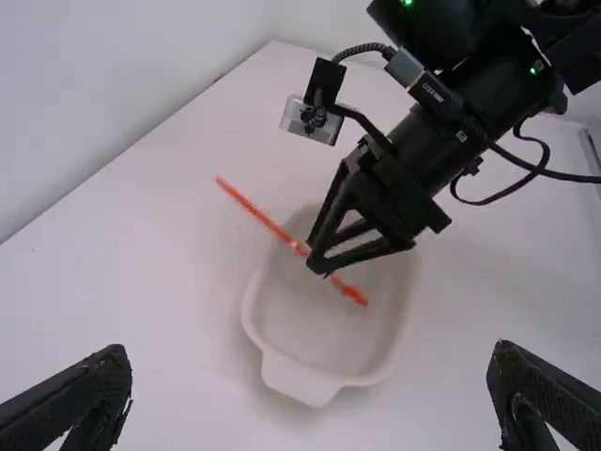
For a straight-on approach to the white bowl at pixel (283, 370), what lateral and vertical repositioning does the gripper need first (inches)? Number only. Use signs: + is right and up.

(-0.8, -5.7)

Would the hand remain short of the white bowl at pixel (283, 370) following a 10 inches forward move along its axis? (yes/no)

no

